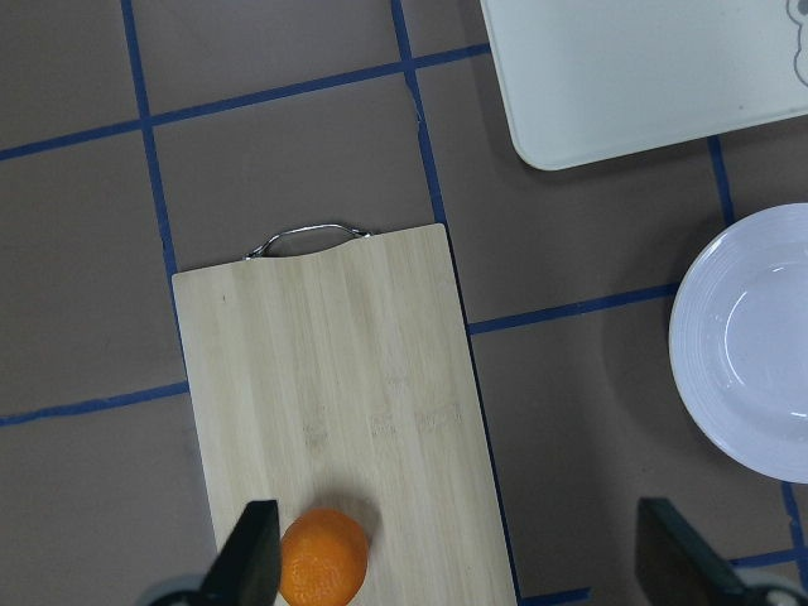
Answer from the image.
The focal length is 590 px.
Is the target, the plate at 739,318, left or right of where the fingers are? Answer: right
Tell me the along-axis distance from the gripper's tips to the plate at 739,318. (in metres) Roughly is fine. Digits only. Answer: 0.33
